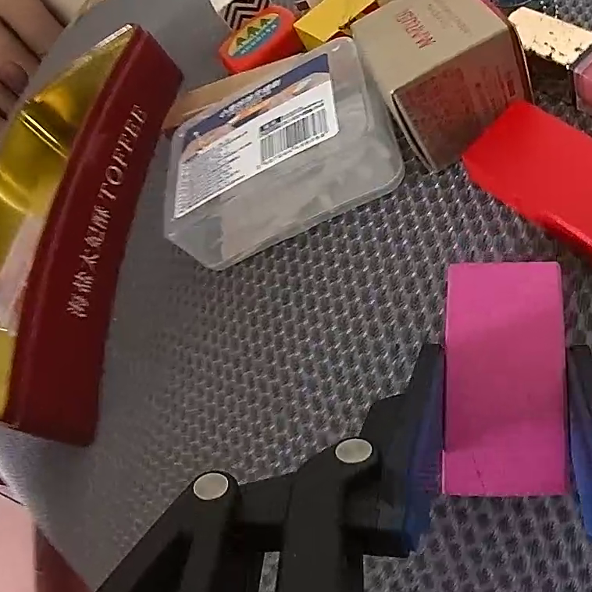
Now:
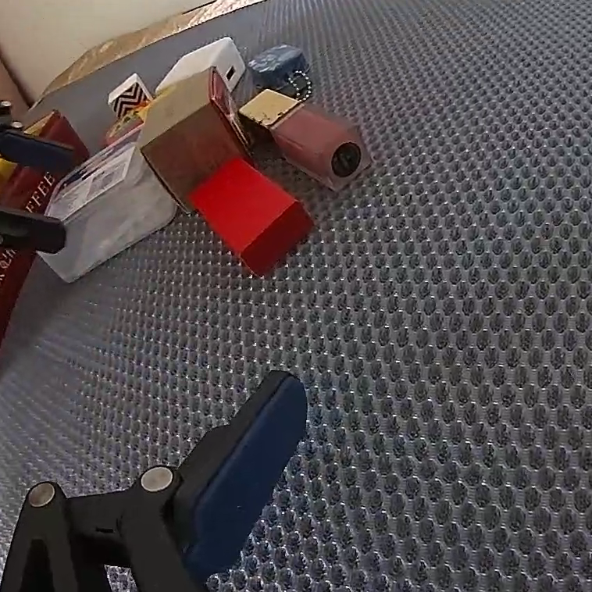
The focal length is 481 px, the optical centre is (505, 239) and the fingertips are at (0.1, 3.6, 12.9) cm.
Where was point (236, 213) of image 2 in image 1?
[565, 188]
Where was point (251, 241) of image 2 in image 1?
out of view
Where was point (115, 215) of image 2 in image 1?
[305, 178]
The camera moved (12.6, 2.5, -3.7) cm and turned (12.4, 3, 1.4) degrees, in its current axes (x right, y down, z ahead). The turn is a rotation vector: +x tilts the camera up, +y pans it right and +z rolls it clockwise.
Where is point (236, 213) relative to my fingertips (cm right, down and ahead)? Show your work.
In image 1: (565, 188)
Lens distortion: too large to triangulate
Depth by eye: about 17.7 cm
Right of the camera: about -11.2 cm
Down from the camera: about -1.1 cm
Offset = (right, down, depth) - fingertips = (-11.2, -1.1, 17.7) - (0.1, 3.6, 12.9) = (-11.3, -4.7, 4.8) cm
If I closed now, would that point be between the fingertips? no
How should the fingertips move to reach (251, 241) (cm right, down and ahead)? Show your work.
In image 1: out of view, so can't triangulate
Depth by eye: about 16.5 cm
Right of the camera: about -9.7 cm
Down from the camera: about 0.1 cm
Offset = (right, down, depth) - fingertips = (-9.7, 0.1, 16.5) - (0.1, 3.6, 12.9) = (-9.8, -3.5, 3.6) cm
If I closed now, would that point be between the fingertips? no
